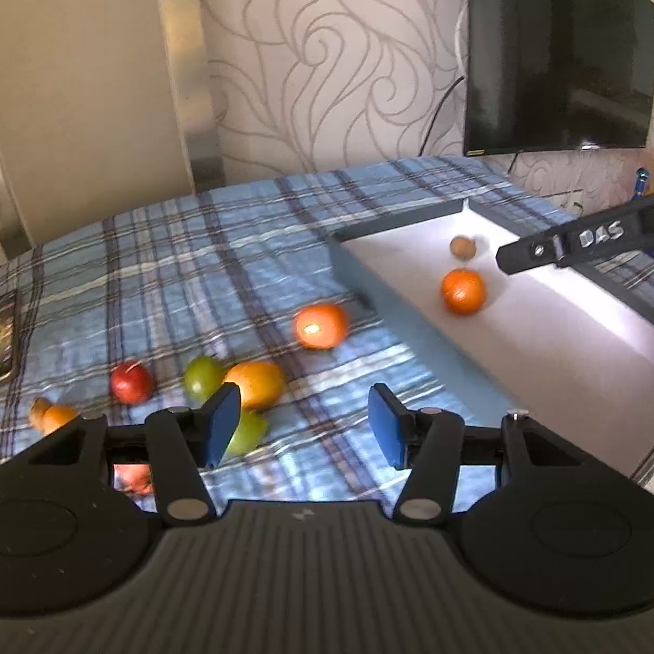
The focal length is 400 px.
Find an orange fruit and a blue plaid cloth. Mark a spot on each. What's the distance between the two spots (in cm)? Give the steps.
Orange fruit: pixel (322, 324), depth ≈ 27.2 cm
Blue plaid cloth: pixel (169, 282), depth ≈ 37.9 cm
Gap across the image ≈ 15.1 cm
Depth gap = 37.9 - 27.2 = 10.7 cm
Distance = √(gap across the image² + depth gap²) = √(15.1² + 10.7²) = 18.5 cm
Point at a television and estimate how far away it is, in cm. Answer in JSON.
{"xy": [562, 46], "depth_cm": 59.6}
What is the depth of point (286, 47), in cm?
54.6
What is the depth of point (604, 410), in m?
0.203
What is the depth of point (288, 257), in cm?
39.7
